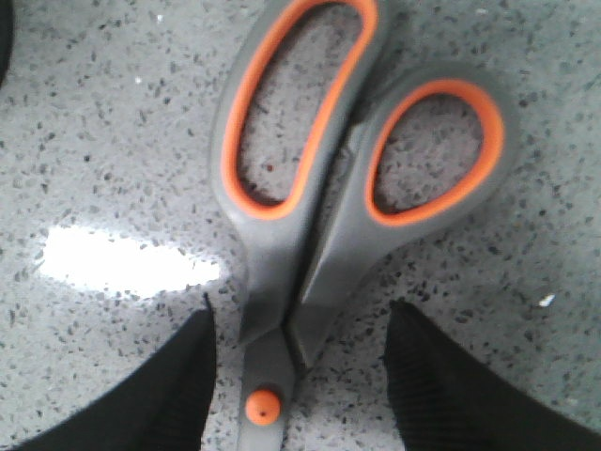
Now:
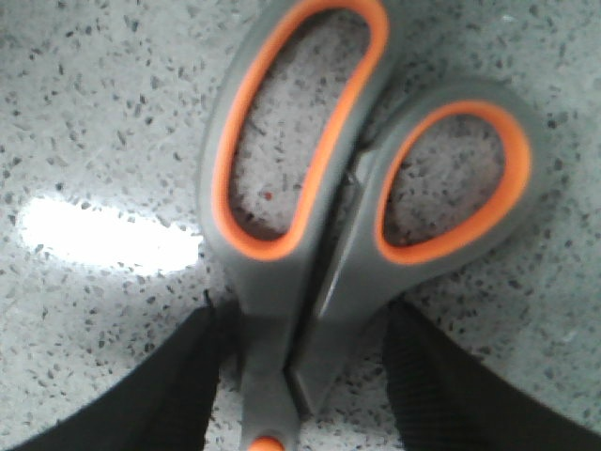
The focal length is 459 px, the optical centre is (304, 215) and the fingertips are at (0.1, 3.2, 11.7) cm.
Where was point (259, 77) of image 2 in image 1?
[263, 60]
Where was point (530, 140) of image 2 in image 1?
[504, 116]
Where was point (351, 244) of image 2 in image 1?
[343, 208]
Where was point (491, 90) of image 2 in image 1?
[468, 71]
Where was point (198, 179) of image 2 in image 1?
[208, 152]
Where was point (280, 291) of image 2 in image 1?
[279, 250]
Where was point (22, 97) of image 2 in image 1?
[59, 80]
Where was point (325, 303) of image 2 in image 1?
[319, 263]
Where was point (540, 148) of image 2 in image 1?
[513, 124]
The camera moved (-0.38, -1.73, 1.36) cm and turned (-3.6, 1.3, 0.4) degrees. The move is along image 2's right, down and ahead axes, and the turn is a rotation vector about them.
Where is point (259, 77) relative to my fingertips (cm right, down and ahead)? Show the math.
Match in image 1: (263, 60)
Lens distortion: small
Without the rotation = (263, 60) rotated by (3.6, -1.3, -0.4) degrees = (250, 27)
Disparity in y = 27 - 77 = -50 px
Pixels from centre = 27 - 215 = -188 px
Depth = (focal length * move down - pixels from centre * move ahead) / disparity = (459 * (-1.73) - (-188) * 1.36) / (-50) = (-794.07 - (-255.68)) / (-50) = -538.39 / (-50) = 10.8 cm
Right of the camera = (x - centre x) * depth / focal length = (259 - 304) * 10.8 / 459 = -1.1 cm
Down from the camera = (y - centre y) * depth / focal length = (77 - 215) * 10.8 / 459 = -3.2 cm
Offset = (right, down, depth) - fingertips = (-1.1, -3.2, 10.8) - (0.1, 3.2, 11.7) = (-1.2, -6.4, -0.9) cm
Between the fingers? no
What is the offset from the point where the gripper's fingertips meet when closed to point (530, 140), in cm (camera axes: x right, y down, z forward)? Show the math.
Match in image 1: (504, 116)
Lens distortion: small
Without the rotation = (504, 116) rotated by (3.6, -1.3, -0.4) degrees = (494, 85)
Disparity in y = 85 - 140 = -55 px
Pixels from centre = 85 - 215 = -130 px
Depth = (focal length * move down - pixels from centre * move ahead) / disparity = (459 * (-1.73) - (-130) * 1.36) / (-55) = (-794.07 - (-176.8)) / (-55) = -617.27 / (-55) = 11.2 cm
Right of the camera = (x - centre x) * depth / focal length = (530 - 304) * 11.2 / 459 = 5.5 cm
Down from the camera = (y - centre y) * depth / focal length = (140 - 215) * 11.2 / 459 = -1.8 cm
Offset = (right, down, depth) - fingertips = (5.5, -1.8, 11.2) - (0.1, 3.2, 11.7) = (5.4, -5.0, -0.5) cm
Between the fingers? no
